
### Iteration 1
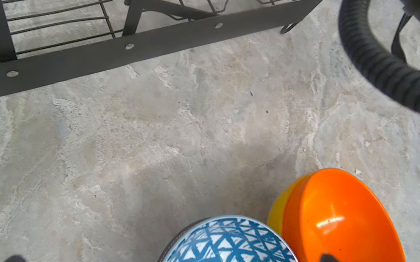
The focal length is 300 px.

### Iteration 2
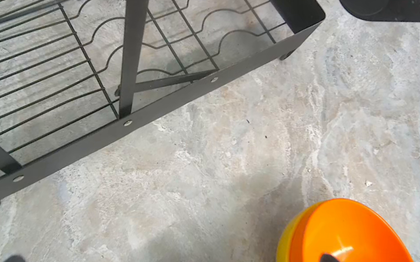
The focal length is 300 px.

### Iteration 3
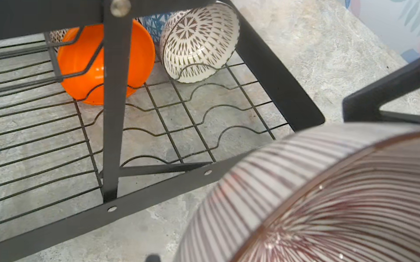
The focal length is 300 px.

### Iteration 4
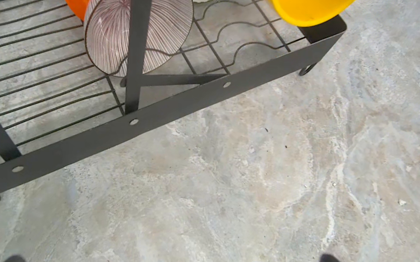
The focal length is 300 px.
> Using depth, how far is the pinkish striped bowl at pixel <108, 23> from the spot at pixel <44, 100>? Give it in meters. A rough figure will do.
The distance is about 0.10 meters.
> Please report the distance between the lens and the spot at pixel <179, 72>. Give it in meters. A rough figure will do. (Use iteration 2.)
Somewhere near 0.34 meters.
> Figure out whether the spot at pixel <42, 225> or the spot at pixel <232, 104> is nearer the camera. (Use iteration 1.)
The spot at pixel <42, 225>.
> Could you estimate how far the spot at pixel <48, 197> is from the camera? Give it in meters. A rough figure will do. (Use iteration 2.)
About 0.27 meters.
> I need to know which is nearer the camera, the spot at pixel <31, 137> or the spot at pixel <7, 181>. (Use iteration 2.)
The spot at pixel <7, 181> is closest.
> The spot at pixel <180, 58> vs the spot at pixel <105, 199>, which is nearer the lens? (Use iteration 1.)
The spot at pixel <105, 199> is nearer the lens.
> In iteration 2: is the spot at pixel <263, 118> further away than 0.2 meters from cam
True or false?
true
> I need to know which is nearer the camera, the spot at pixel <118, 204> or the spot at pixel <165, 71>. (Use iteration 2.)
That's the spot at pixel <118, 204>.
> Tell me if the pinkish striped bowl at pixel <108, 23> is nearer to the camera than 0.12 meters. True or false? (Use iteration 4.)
false
